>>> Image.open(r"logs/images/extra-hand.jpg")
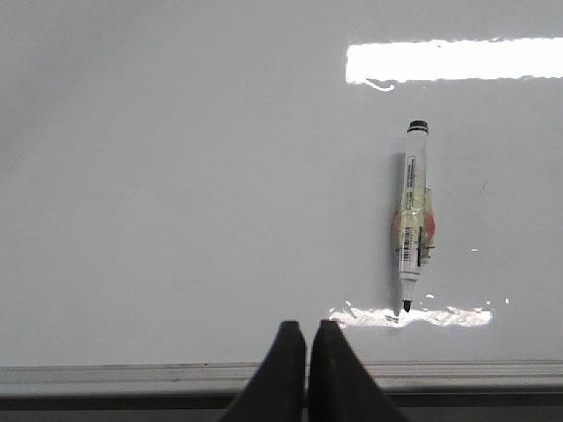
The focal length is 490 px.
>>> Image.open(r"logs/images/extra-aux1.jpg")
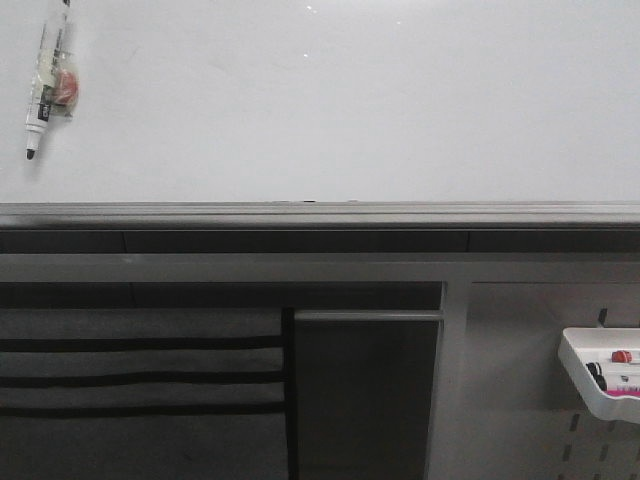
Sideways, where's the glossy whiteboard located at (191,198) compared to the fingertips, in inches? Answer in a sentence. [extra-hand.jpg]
Compared with the fingertips, the glossy whiteboard located at (191,198) sits off to the side by 3.3 inches left.
